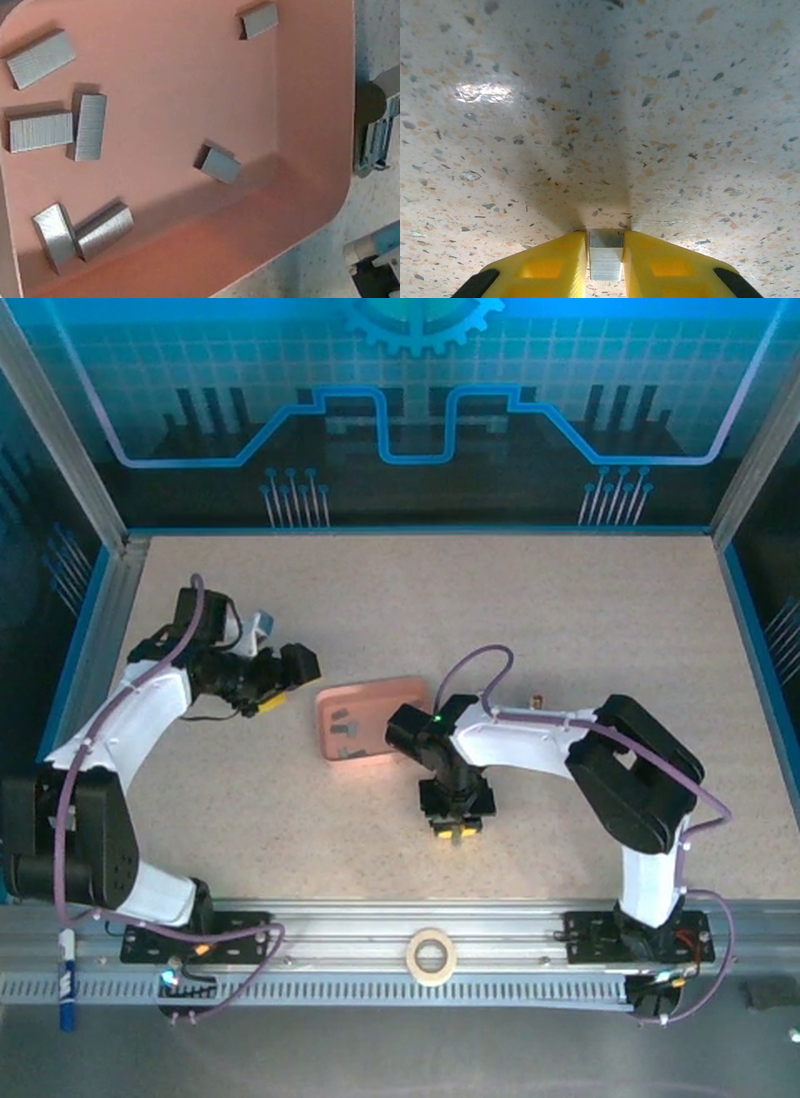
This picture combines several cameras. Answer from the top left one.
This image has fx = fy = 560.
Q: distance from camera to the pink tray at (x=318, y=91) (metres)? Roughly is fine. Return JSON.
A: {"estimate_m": 0.29}
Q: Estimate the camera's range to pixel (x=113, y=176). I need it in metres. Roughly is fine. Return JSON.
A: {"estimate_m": 0.24}
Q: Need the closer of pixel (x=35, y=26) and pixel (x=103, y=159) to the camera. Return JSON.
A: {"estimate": "pixel (x=35, y=26)"}
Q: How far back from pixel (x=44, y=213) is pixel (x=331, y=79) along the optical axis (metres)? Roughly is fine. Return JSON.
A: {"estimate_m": 0.06}
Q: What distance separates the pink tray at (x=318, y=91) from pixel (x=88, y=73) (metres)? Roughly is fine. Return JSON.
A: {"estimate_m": 0.12}
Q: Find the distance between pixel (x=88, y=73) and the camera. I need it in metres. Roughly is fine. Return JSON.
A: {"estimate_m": 0.22}
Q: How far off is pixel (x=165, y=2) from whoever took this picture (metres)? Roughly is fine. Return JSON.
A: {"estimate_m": 0.24}
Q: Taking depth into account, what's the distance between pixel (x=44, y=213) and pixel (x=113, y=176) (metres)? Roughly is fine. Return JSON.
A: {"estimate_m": 0.03}
